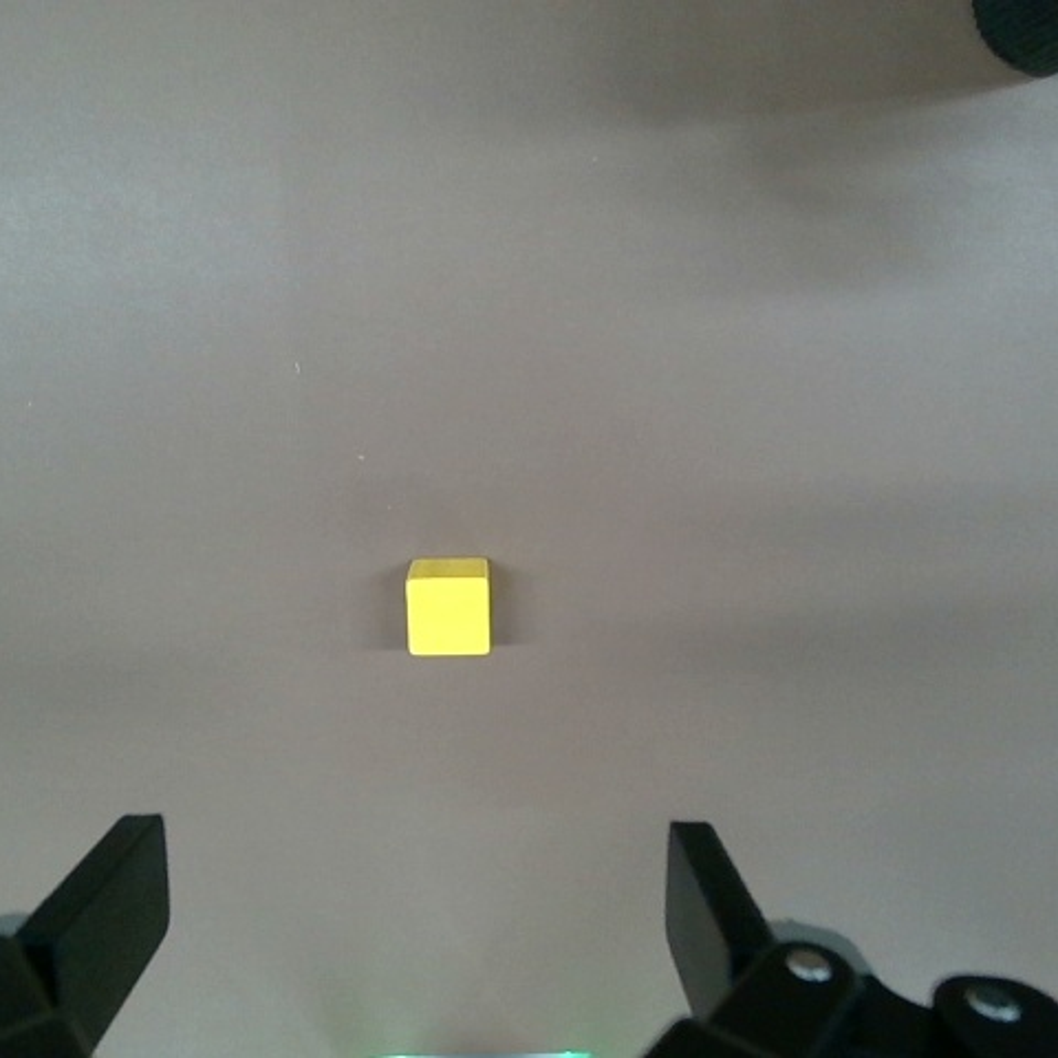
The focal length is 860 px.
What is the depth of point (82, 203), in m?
0.513
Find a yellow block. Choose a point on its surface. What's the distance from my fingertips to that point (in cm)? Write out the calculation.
Where the fingertips would meet: pixel (425, 843), depth ≈ 16.4 cm
Yellow block: pixel (448, 607), depth ≈ 51.6 cm
Ahead = object depth − fingertip depth = 51.6 − 16.4 = 35.2 cm
Right of the fingertips ≈ -0.9 cm
Down from the fingertips ≈ -1.5 cm
Straight-line distance = √(ahead² + right² + down²) = √(35.2² + (-0.9)² + (-1.5)²) = 35.2 cm
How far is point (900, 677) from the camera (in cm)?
57.6
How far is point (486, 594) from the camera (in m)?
0.516
